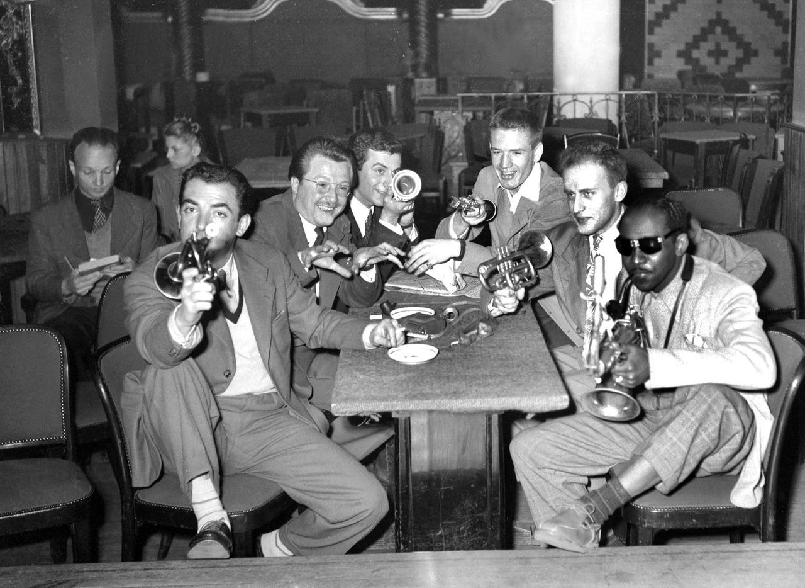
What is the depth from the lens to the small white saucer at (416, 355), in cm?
284.6
